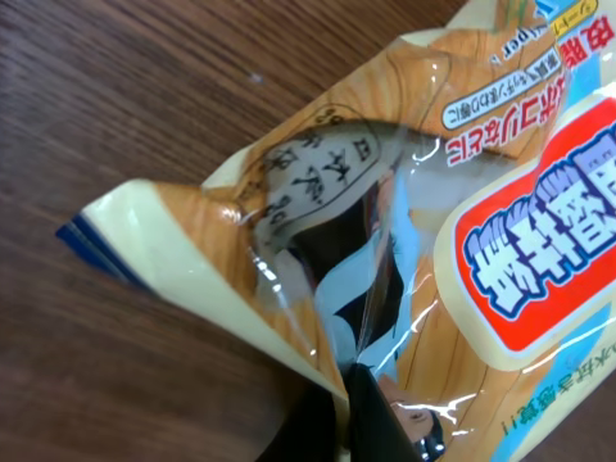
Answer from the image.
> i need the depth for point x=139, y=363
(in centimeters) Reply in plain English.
The camera sees point x=139, y=363 at a depth of 10.2 cm.
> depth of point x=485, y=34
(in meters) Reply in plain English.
The depth of point x=485, y=34 is 0.110 m.
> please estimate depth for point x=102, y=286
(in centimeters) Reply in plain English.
Seen from the camera, point x=102, y=286 lies at a depth of 9.9 cm.
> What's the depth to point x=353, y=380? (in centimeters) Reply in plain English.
Measured from the camera, point x=353, y=380 is 8.1 cm away.
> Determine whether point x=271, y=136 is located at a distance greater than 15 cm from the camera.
nope
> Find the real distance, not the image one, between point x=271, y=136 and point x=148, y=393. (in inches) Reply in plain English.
A straight line from point x=271, y=136 to point x=148, y=393 would be 2.7 in long.
